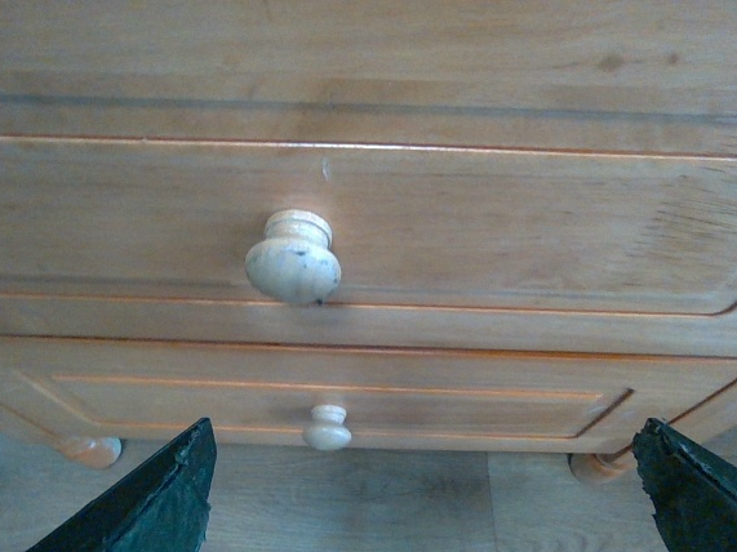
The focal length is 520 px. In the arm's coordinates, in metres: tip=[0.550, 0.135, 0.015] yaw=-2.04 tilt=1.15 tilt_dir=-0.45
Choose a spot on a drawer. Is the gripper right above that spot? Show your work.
Drawer: pixel (407, 399)
Where the gripper would land: below the picture
Error right in the picture ≈ 0.005 m
Error up in the picture ≈ 0.075 m
Picture right, in the arm's axes = (cos(yaw), sin(yaw)) = (cos(-2.04), sin(-2.04)) = (-0.452, -0.892)
Picture up, in the arm's axes = (-sin(yaw), cos(yaw)) = (0.892, -0.452)
Move = error right × picture right + error up × picture up = 0.005 × (-0.452, -0.892) + 0.075 × (0.892, -0.452) = (0.065, -0.038) m
Goal = tip + move = (0.550, 0.135) + (0.065, -0.038) = (0.615, 0.097) m
Length of the move = √(0.065² + (-0.038)²) = 0.075 m
Lined up (within 0.02 m)? 0.075 ≥ 0.02, so no
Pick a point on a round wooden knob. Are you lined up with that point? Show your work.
Round wooden knob: pixel (292, 267)
Where the gripper would land: below the picture
Error right in the picture ≈ -0.030 m
Error up in the picture ≈ 0.045 m
Picture right, in the arm's axes = (cos(yaw), sin(yaw)) = (cos(-2.04), sin(-2.04)) = (-0.452, -0.892)
Picture up, in the arm's axes = (-sin(yaw), cos(yaw)) = (0.892, -0.452)
Move = error right × picture right + error up × picture up = -0.030 × (-0.452, -0.892) + 0.045 × (0.892, -0.452) = (0.054, 0.006) m
Goal = tip + move = (0.550, 0.135) + (0.054, 0.006) = (0.604, 0.141) m
Length of the move = √(0.054² + 0.006²) = 0.054 m
Lined up (within 0.02 m)? 0.054 ≥ 0.02, so no
